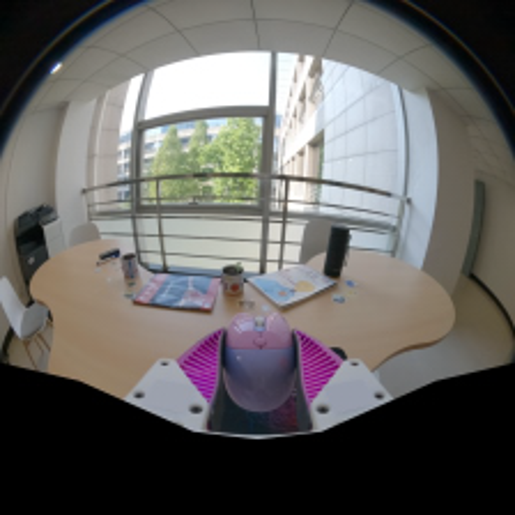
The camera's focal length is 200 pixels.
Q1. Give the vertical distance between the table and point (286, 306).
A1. It's 0.0 centimeters up.

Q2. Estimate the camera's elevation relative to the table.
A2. It's 37.5 centimeters up.

